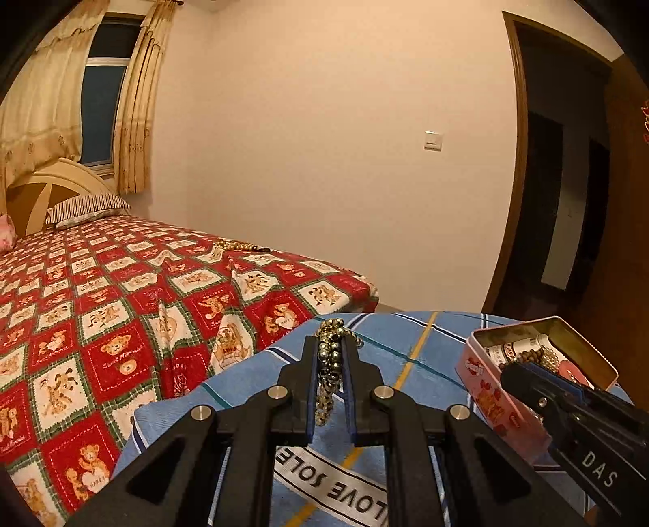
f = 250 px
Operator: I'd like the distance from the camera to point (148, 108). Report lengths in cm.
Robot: 122.8 centimetres
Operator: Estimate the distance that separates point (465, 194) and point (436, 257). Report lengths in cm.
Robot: 37.0 centimetres
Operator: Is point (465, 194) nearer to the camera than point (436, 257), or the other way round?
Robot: point (465, 194)
